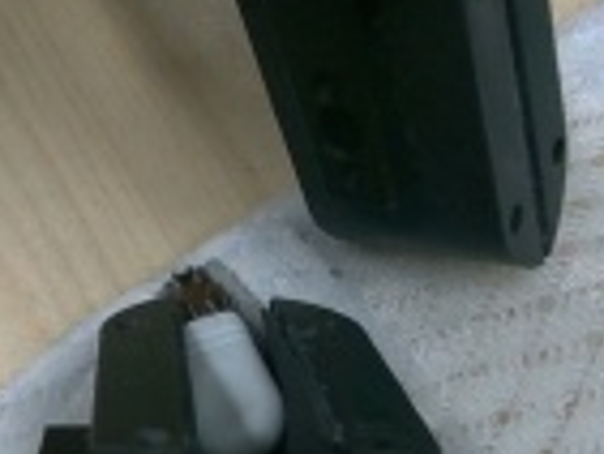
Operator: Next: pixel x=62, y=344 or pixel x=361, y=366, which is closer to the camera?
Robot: pixel x=361, y=366
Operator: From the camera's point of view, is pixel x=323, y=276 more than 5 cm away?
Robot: yes
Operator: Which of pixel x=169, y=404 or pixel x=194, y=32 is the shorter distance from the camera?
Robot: pixel x=169, y=404
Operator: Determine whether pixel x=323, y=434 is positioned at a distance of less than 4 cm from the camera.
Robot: no
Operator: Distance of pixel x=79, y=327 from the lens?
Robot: 11.6 cm
